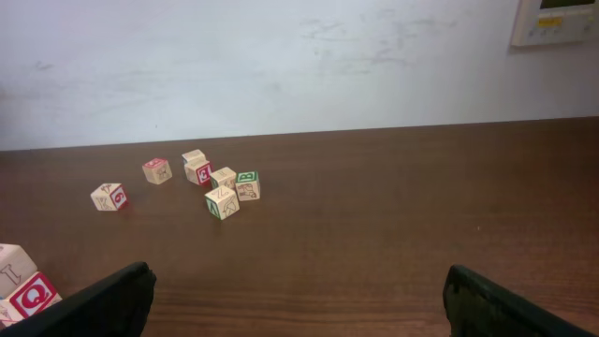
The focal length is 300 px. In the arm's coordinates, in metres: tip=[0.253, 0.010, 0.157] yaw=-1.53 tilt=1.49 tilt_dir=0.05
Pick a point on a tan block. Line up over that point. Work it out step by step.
Tan block: at (221, 197)
Where the gripper would land: below the picture
Offset right in the picture ≈ -0.113 m
Offset up in the picture ≈ 0.258 m
Picture right, in the arm's axes = (cos(yaw), sin(yaw)) = (cos(-1.53), sin(-1.53)) = (0.041, -0.999)
Picture up, in the arm's axes = (-sin(yaw), cos(yaw)) = (0.999, 0.041)
Move = offset right * picture right + offset up * picture up = -0.113 * (0.041, -0.999) + 0.258 * (0.999, 0.041) = (0.253, 0.123) m
Goal = tip + move = (0.253, 0.010) + (0.253, 0.123) = (0.506, 0.133) m
Length of the move = sqrt(0.253^2 + 0.123^2) = 0.281 m
Lined up before moving (within 0.02 m)? 0.281 >= 0.02, so no
